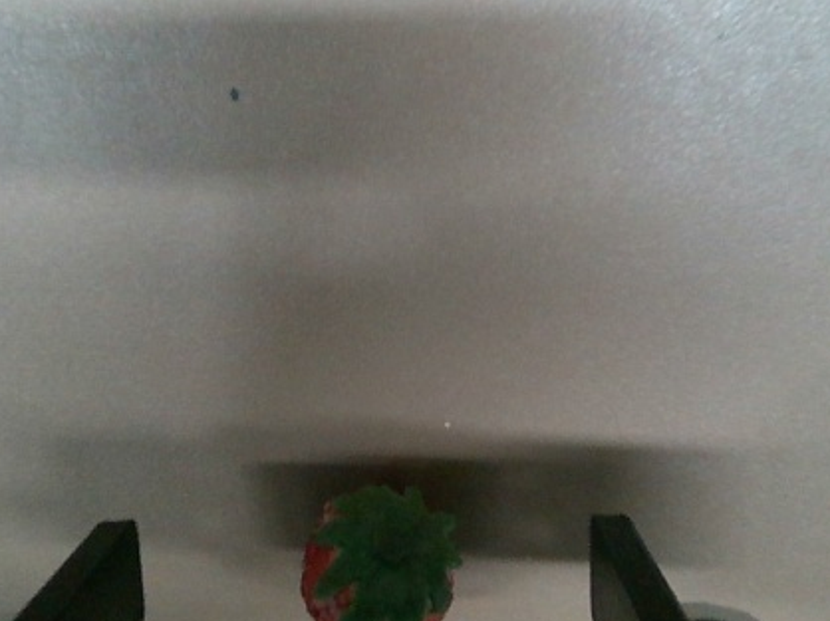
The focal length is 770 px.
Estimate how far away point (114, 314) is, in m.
0.159
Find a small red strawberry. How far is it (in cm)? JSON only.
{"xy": [380, 560], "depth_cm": 14.5}
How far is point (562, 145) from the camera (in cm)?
14.0
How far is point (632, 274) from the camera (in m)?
0.144
